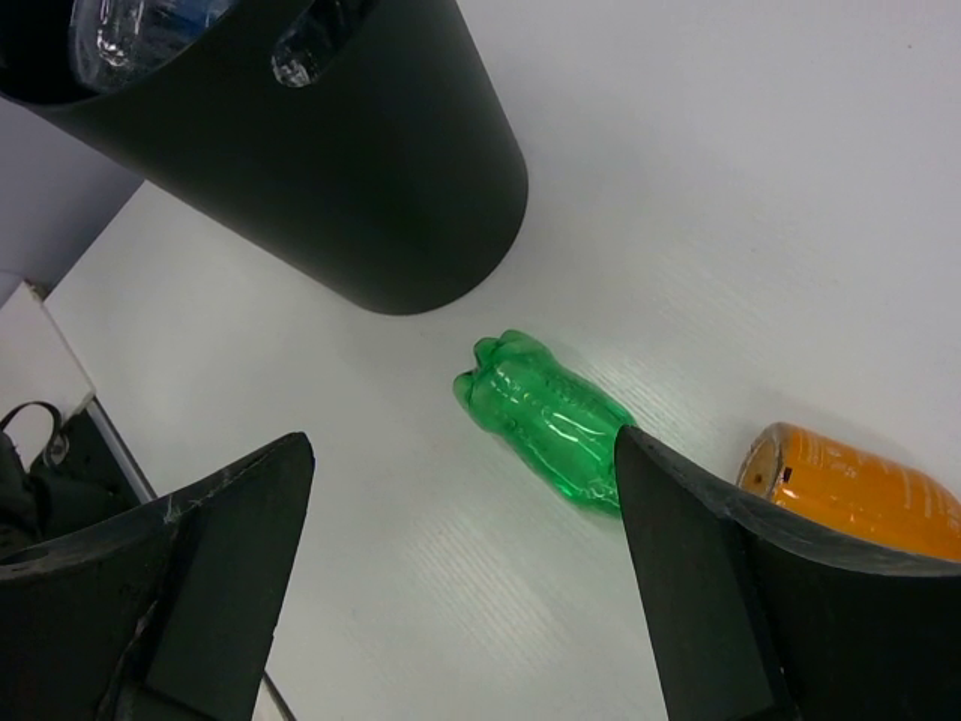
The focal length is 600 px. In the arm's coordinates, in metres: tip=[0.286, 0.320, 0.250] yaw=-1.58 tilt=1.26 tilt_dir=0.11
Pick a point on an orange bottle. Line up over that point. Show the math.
Orange bottle: at (864, 503)
Going straight down, the gripper lands at: (606, 525)
Gap right in the image ≈ 0.119 m
Gap up in the image ≈ -0.003 m
Image right, in the arm's axes = (cos(yaw), sin(yaw)) = (cos(-1.58), sin(-1.58)) = (-0.009, -1.000)
Image up, in the arm's axes = (-sin(yaw), cos(yaw)) = (1.000, -0.009)
Move = gap right · image right + gap up · image up = 0.119 · (-0.009, -1.000) + (-0.003) · (1.000, -0.009) = (-0.004, -0.119) m
New position = tip + move = (0.286, 0.320) + (-0.004, -0.119) = (0.282, 0.201) m
Length of the move = √((-0.004)² + (-0.119)²) = 0.119 m
Lined up before moving (within 0.02 m)? 0.119 ≥ 0.02, so no
